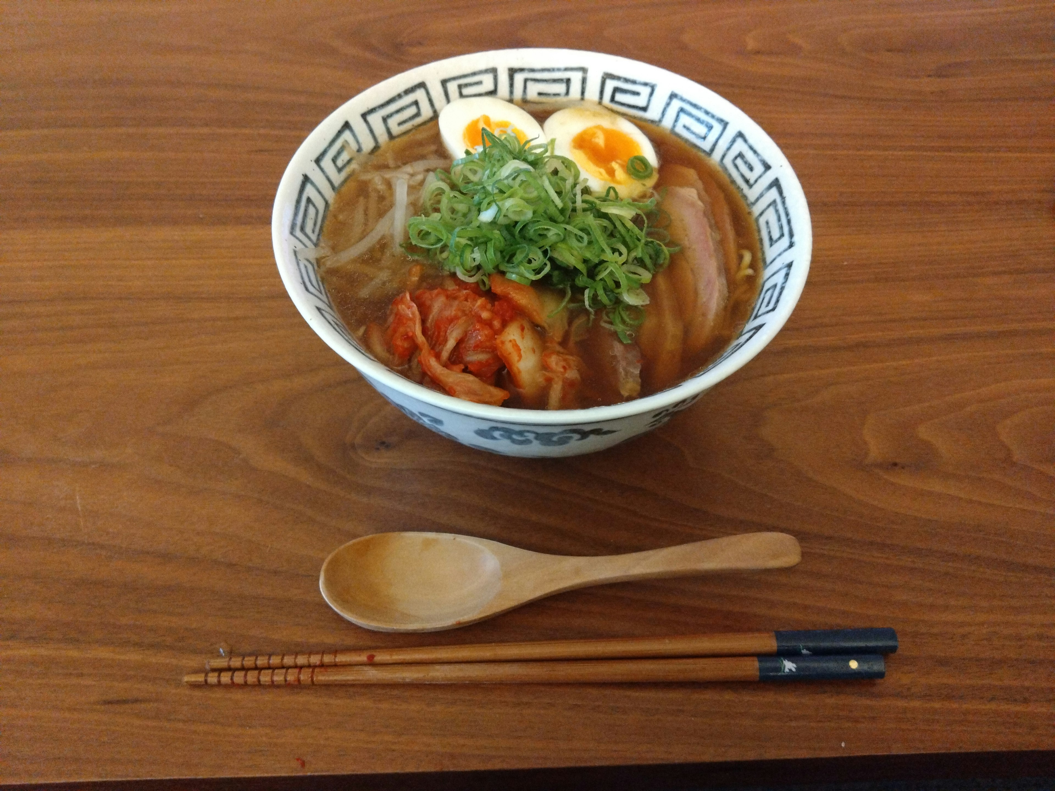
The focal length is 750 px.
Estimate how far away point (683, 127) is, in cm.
31.3
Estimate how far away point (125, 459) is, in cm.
28.2
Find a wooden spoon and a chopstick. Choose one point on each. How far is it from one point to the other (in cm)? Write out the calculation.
Wooden spoon: pixel (504, 575), depth: about 25.1 cm
Chopstick: pixel (563, 670), depth: about 23.7 cm
Offset in the image plane: about 3.3 cm
Depth offset = 25.1 - 23.7 = 1.4 cm
Straight-line distance = sqrt(offset in the image plane^2 + depth offset^2) = sqrt(3.3^2 + 1.4^2) = 3.6 cm
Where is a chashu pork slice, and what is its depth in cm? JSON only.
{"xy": [696, 267], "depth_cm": 28.3}
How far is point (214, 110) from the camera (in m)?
0.386
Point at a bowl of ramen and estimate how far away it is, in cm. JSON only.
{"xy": [541, 247], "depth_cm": 25.9}
